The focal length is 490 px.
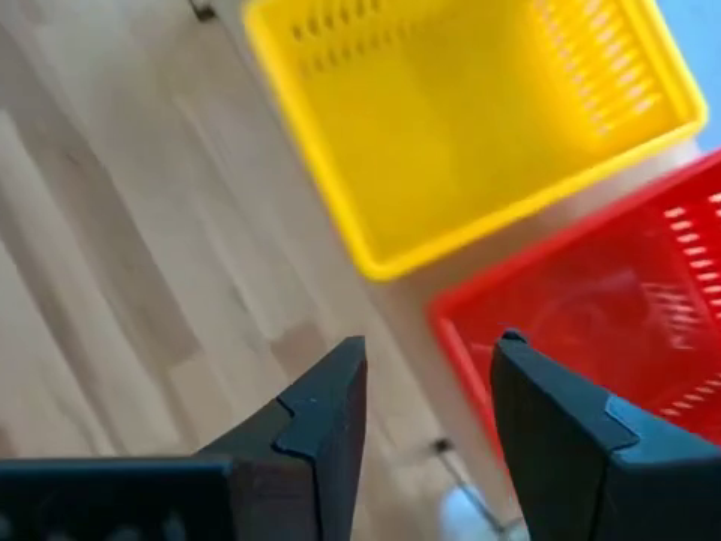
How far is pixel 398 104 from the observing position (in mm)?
240

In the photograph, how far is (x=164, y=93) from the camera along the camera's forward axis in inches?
15.45

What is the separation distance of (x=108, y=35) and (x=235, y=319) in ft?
0.810

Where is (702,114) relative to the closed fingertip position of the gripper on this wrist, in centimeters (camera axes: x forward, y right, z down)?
(7.8, 12.1, -8.1)

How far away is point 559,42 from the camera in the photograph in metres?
0.236

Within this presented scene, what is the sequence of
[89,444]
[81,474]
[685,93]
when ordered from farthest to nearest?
[89,444] → [685,93] → [81,474]

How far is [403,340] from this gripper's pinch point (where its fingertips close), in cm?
13.1

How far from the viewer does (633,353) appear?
242 mm

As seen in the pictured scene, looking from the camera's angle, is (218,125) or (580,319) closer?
(580,319)

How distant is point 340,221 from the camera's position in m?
0.173

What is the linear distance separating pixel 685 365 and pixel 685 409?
0.084 ft

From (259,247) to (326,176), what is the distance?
22.2cm

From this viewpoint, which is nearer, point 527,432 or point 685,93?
point 527,432

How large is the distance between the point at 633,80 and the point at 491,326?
129 mm

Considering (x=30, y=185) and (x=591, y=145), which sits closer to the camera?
(x=591, y=145)

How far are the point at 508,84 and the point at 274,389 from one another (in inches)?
10.51

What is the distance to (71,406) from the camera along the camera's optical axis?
1.185 feet

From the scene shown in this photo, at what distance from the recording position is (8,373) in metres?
0.360

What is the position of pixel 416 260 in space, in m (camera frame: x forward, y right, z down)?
(0.175, 0.021, -0.003)

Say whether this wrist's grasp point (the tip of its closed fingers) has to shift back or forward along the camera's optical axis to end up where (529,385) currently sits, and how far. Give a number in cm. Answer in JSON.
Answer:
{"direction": "back", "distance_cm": 2.7}

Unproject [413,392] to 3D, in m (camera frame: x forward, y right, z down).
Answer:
(0.383, 0.043, 0.097)

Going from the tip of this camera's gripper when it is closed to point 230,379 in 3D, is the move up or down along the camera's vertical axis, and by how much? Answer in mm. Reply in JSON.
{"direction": "down", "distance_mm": 63}

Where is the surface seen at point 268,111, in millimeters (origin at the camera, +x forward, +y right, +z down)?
(398, -74, -128)

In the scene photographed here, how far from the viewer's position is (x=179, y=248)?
0.380 m

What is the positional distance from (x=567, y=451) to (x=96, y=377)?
1.227 ft

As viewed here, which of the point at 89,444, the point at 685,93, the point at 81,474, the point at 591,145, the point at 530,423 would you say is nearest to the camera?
the point at 81,474

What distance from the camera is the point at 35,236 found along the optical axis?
14.64 inches
